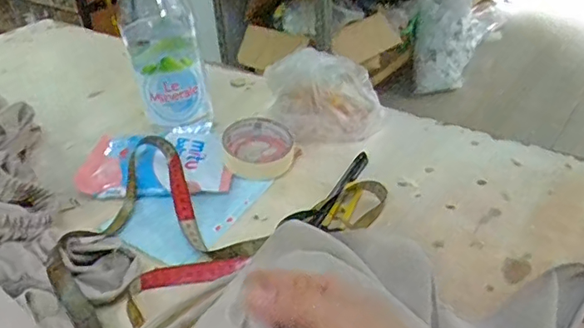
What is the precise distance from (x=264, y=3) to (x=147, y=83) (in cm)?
139.6

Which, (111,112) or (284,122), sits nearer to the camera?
(284,122)

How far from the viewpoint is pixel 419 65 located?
228.7cm

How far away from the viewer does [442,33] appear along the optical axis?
2.25 metres

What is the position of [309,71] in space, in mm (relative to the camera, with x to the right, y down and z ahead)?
(20, -106, 592)

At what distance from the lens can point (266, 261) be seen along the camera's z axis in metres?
0.43

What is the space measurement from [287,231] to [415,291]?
0.12 m

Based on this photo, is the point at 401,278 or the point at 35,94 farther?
the point at 35,94

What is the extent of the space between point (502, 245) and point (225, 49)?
168.3 centimetres

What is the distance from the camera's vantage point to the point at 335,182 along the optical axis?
0.58m

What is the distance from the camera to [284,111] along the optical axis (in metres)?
0.64

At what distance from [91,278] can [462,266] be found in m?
0.33

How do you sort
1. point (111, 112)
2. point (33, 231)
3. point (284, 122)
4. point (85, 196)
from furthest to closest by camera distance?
point (111, 112) → point (284, 122) → point (85, 196) → point (33, 231)

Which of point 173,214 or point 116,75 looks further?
point 116,75

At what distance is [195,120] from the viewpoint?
25.16 inches

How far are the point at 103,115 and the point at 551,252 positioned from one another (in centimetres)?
59.3

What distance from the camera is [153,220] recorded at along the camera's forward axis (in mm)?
535

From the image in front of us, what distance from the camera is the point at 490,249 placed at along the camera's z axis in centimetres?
46.9

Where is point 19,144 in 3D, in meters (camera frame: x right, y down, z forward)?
(-0.350, -0.025, 0.668)

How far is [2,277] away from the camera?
438 mm

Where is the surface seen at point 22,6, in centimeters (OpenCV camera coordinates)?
(-125.8, -73.4, 242.3)

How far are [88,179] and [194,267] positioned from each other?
0.20m

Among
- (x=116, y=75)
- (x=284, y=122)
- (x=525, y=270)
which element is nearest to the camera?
(x=525, y=270)
